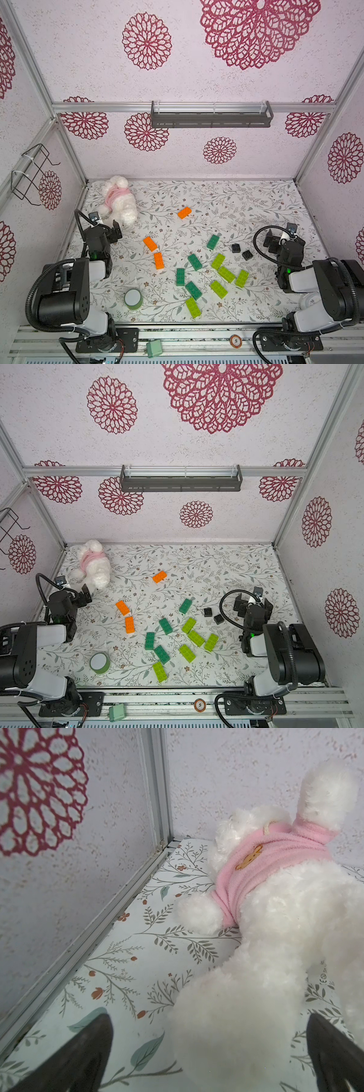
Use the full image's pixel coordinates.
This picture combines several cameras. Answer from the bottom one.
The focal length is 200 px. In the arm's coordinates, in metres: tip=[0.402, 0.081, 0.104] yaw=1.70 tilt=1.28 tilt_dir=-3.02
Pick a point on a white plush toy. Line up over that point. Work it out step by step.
White plush toy: pixel (281, 917)
Going straight down, the gripper lands at: (212, 1039)
Error right in the picture ≈ 0.059 m
Error up in the picture ≈ 0.086 m
Picture right, in the arm's axes = (cos(yaw), sin(yaw)) = (cos(1.70), sin(1.70)) = (-0.129, 0.992)
Picture up, in the arm's axes = (-sin(yaw), cos(yaw)) = (-0.992, -0.129)
Move = error right · picture right + error up · picture up = 0.059 · (-0.129, 0.992) + 0.086 · (-0.992, -0.129) = (-0.093, 0.047) m
New position = tip + move = (0.402, 0.081) + (-0.093, 0.047) = (0.309, 0.128) m
Distance to move = √((-0.093)² + 0.047²) = 0.104 m
Lined up before the move (within 0.02 m)? 0.104 ≥ 0.02, so no
